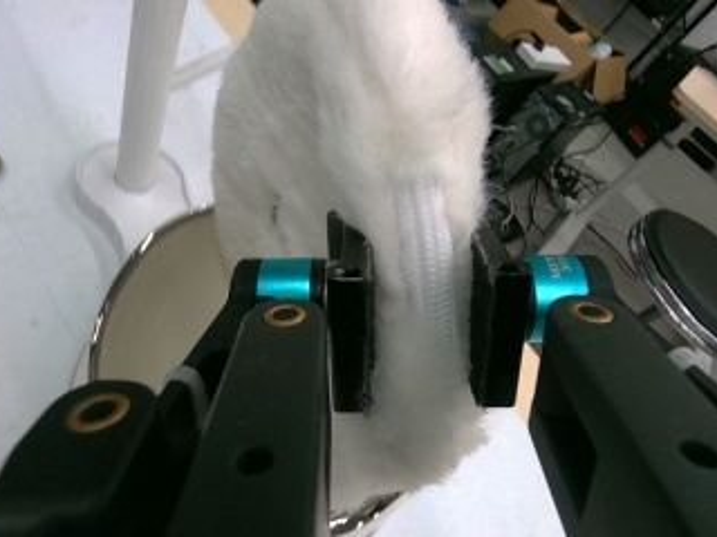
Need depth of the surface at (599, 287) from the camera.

About 0.086 metres

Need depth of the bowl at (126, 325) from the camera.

About 0.175 metres

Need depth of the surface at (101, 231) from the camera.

About 0.267 metres

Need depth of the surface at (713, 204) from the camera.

About 1.465 metres

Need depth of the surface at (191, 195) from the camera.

About 0.290 metres

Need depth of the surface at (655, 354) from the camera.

About 0.065 metres

